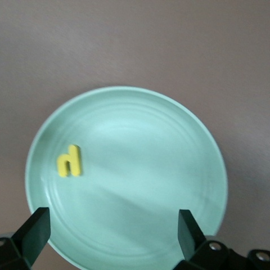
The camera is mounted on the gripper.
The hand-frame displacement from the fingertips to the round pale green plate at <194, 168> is 78mm to the right, 25mm up and 62mm forward.
